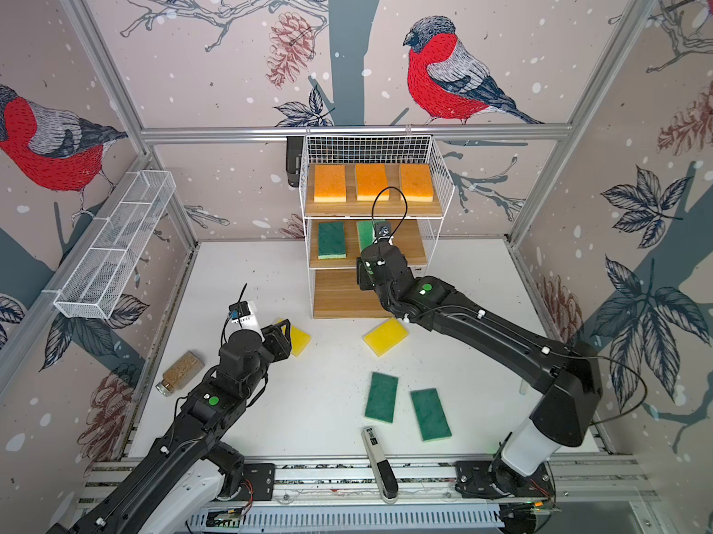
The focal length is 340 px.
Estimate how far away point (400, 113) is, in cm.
94.7
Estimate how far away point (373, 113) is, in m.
0.94
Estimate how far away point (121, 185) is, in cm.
87.0
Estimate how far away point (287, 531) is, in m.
0.69
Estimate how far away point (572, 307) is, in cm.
96.6
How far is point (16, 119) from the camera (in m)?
0.61
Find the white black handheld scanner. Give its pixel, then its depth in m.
(387, 485), 0.692 m
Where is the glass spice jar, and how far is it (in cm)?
(186, 368), 87.8 cm
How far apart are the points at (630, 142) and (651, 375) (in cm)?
51.2
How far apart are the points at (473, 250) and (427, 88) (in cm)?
56.8
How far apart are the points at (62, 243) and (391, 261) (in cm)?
68.2
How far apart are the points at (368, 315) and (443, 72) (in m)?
0.68
